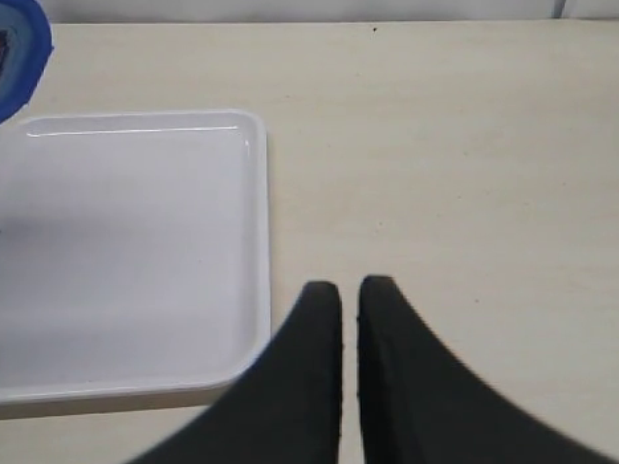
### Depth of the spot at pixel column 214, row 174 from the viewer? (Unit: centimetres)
I'd say 46.1 centimetres.

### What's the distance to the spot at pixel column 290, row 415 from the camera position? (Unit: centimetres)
Roughly 7.3 centimetres.

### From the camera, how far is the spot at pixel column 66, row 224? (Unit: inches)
16.5 inches from the camera.

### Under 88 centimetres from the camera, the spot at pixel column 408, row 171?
yes

